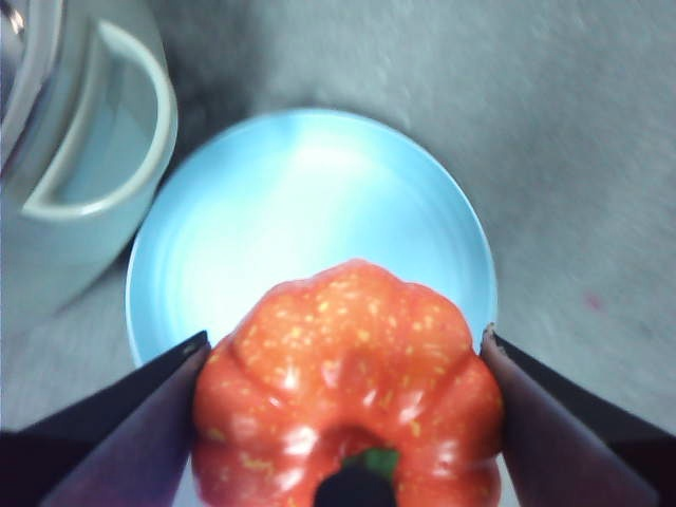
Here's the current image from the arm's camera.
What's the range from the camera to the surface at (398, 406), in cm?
9.7
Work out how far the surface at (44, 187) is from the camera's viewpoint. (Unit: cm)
16.3
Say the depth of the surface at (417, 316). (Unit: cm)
10.6
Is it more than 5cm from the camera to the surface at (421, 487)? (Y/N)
Y
